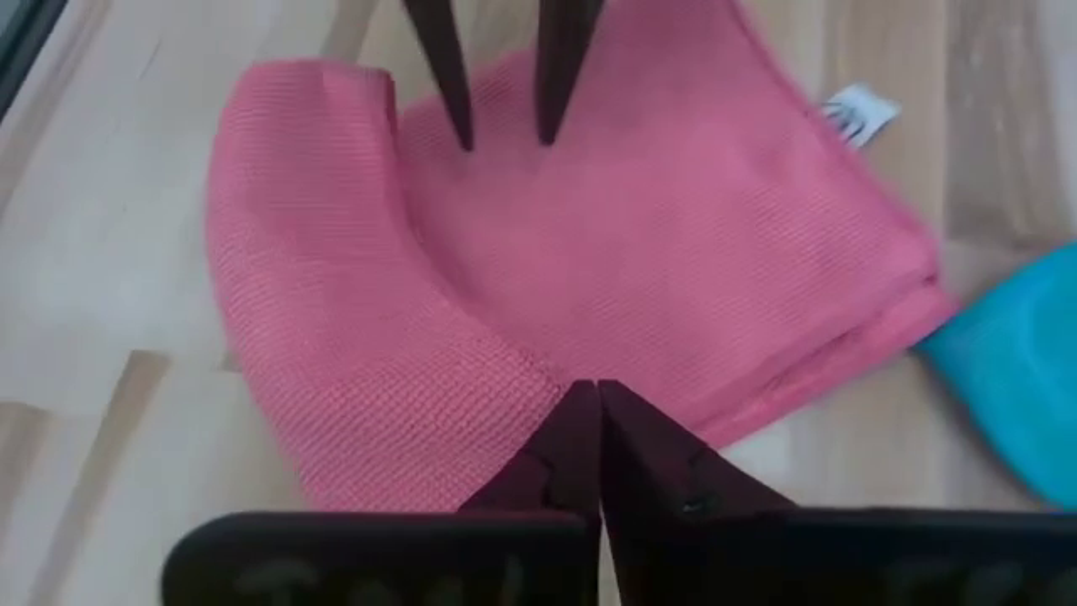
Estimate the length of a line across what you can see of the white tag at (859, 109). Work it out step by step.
True size ≈ 1.9 cm
Opposite edges: (843, 91), (879, 131)
Size in pixels = √((879 − 843)² + (131 − 91)²) = 54 px
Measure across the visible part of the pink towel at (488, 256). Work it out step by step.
True size ≈ 19.6 cm
Opposite edges: (225, 318), (864, 168)
Size in pixels = √((864 − 225)² + (318 − 168)²) = 656 px
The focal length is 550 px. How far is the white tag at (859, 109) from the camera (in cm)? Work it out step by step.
Distance from the camera = focal length × true size / size in pixels = 550 × 1.9 / 54 = 19.4 cm
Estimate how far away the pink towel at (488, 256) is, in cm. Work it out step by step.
Distance from the camera = focal length × true size / size in pixels = 550 × 19.6 / 656 = 16.4 cm
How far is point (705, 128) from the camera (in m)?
0.19
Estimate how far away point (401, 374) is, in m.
0.13
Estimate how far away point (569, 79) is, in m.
0.16
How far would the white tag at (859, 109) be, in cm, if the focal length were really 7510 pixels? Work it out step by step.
Distance from the camera = focal length × true size / size in pixels = 7510 × 1.9 / 54 = 264.2 cm
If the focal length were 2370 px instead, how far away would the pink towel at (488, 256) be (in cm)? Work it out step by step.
Distance from the camera = focal length × true size / size in pixels = 2370 × 19.6 / 656 = 70.8 cm
